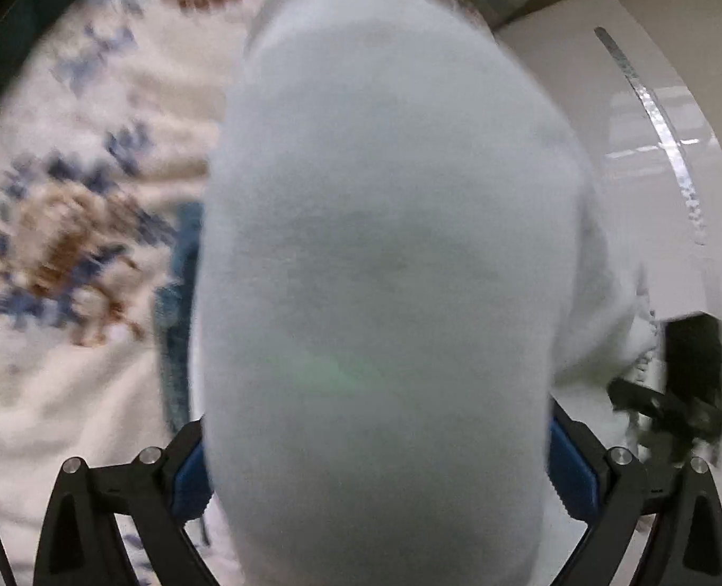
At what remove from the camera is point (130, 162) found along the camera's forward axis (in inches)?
9.15

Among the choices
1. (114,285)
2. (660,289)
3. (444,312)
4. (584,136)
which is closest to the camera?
(444,312)

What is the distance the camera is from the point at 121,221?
0.225m

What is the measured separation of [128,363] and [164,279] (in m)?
0.076

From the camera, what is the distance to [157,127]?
9.82 inches

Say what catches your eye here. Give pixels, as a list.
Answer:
- pants (381, 276)
- floral bed cover (63, 249)

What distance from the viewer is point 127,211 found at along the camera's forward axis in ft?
0.750

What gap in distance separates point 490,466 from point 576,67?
1.060m

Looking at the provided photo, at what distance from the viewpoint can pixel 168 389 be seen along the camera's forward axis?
222 mm

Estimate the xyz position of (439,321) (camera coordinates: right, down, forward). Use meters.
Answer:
(0.017, 0.006, 0.070)

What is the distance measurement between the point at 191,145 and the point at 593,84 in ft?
3.147

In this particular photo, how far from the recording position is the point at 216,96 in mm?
283

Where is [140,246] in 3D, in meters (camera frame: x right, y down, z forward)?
(-0.190, -0.039, 0.232)

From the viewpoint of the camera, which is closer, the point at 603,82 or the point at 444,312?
the point at 444,312

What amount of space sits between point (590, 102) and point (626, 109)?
0.108 metres

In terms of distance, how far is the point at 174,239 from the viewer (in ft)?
0.810

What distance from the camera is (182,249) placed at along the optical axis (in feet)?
0.813

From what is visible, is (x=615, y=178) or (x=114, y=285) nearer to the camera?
(x=114, y=285)
